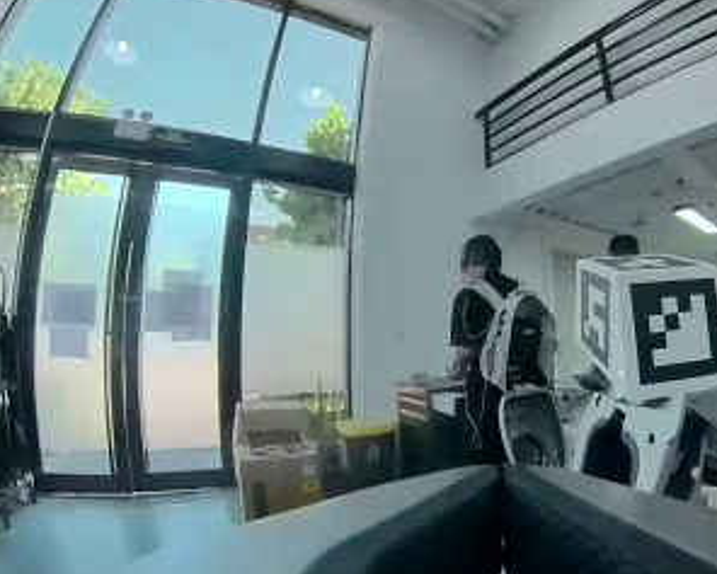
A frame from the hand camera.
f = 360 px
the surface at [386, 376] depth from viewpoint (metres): 3.62
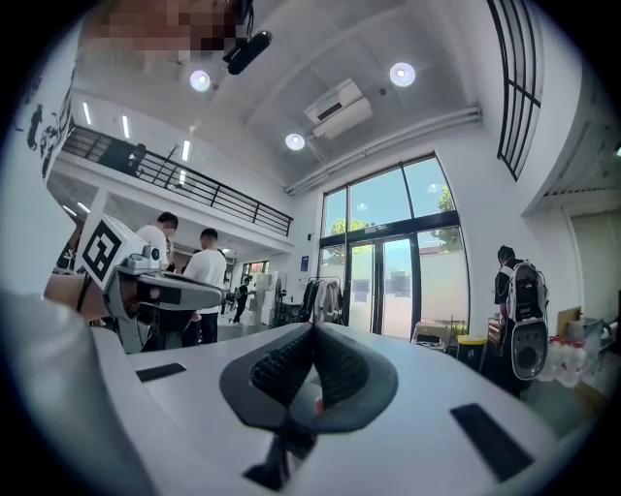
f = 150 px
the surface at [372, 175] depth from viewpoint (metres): 4.20
